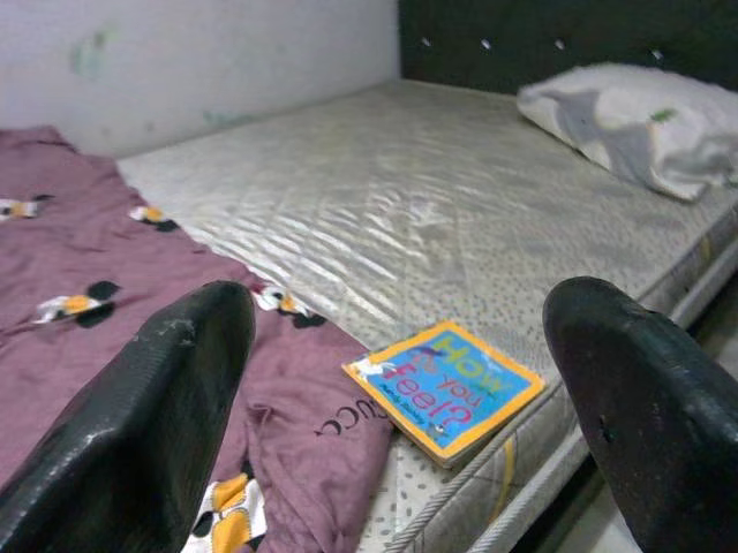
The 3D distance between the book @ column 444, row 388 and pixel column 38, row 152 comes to 44.7 inches.
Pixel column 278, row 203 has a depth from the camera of 39.7 inches.
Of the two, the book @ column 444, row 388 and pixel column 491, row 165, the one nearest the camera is the book @ column 444, row 388.
